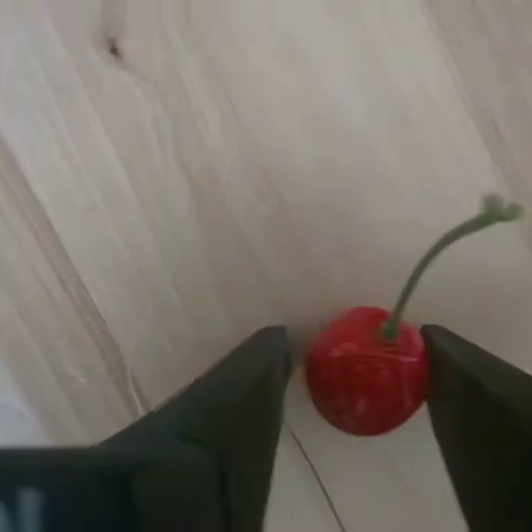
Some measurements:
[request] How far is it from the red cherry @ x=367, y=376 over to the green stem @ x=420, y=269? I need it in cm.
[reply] Measured in 3D, the distance from the red cherry to the green stem is 3cm.
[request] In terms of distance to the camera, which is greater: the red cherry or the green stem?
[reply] As for the red cherry and the green stem, the farther away is the green stem.
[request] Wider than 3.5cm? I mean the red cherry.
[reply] Nope.
